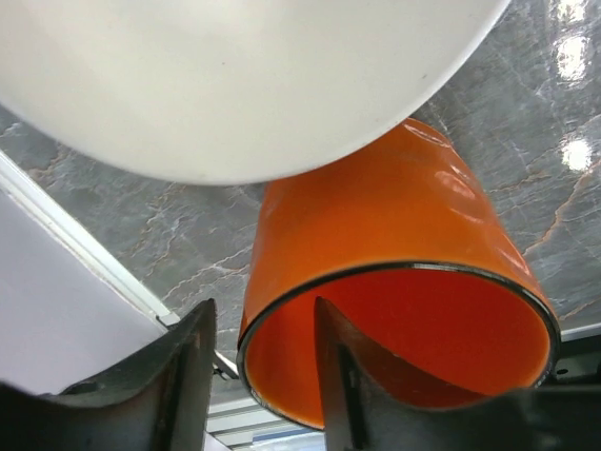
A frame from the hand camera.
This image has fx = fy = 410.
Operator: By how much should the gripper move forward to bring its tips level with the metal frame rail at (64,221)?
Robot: 2.5 in
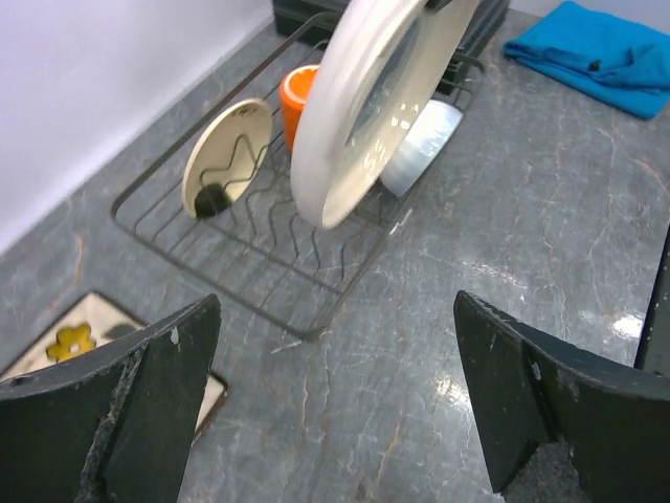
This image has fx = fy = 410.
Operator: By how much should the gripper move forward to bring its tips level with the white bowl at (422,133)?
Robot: 11.3 in
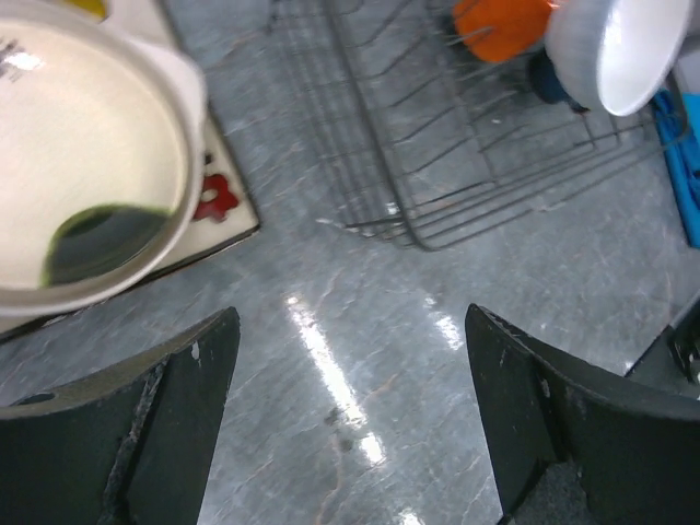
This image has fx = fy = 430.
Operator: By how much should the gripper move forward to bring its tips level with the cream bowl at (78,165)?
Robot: 5.0 in
